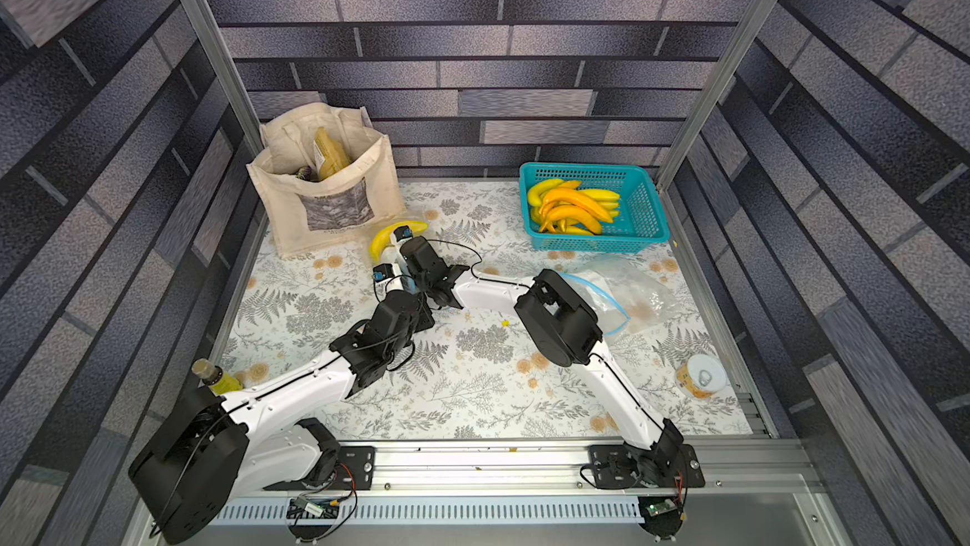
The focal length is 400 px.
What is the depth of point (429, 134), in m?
1.152
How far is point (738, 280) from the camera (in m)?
0.946
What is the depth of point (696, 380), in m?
0.806
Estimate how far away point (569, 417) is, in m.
0.816
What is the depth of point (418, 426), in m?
0.806
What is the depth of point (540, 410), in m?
0.826
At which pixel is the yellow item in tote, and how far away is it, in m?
(336, 157), 0.956 m
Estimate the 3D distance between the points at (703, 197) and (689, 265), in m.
0.185
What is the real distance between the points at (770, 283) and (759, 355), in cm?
16.9
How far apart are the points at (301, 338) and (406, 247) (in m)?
0.338
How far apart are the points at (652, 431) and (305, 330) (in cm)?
72.4
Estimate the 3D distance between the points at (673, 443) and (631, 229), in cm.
57.7
